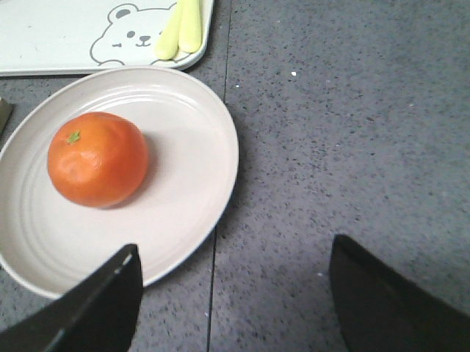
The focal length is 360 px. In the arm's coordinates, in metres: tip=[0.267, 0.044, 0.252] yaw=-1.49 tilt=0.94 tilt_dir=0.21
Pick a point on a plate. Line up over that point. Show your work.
Plate: pixel (56, 240)
Where the gripper would land: (278, 330)
Gap right in the picture ~ -0.165 m
Gap up in the picture ~ 0.069 m
Picture right, in the arm's axes = (cos(yaw), sin(yaw)) = (cos(-1.49), sin(-1.49)) = (0.081, -0.997)
Picture up, in the arm's axes = (-sin(yaw), cos(yaw)) = (0.997, 0.081)
Move = gap right * picture right + gap up * picture up = -0.165 * (0.081, -0.997) + 0.069 * (0.997, 0.081) = (0.055, 0.170) m
New position = tip + move = (0.267, 0.044) + (0.055, 0.170) = (0.322, 0.214) m
Distance to move = sqrt(0.055**2 + 0.170**2) = 0.179 m
Lined up already (within 0.02 m)? 0.179 >= 0.02, so no
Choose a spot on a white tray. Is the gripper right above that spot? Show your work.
White tray: pixel (49, 37)
Where the gripper would land: (278, 330)
Gap right in the picture ~ -0.228 m
Gap up in the picture ~ 0.306 m
Picture right, in the arm's axes = (cos(yaw), sin(yaw)) = (cos(-1.49), sin(-1.49)) = (0.081, -0.997)
Picture up, in the arm's axes = (-sin(yaw), cos(yaw)) = (0.997, 0.081)
Move = gap right * picture right + gap up * picture up = -0.228 * (0.081, -0.997) + 0.306 * (0.997, 0.081) = (0.287, 0.252) m
New position = tip + move = (0.267, 0.044) + (0.287, 0.252) = (0.554, 0.296) m
Distance to move = sqrt(0.287**2 + 0.252**2) = 0.382 m
Lined up (within 0.02 m)? 0.382 >= 0.02, so no
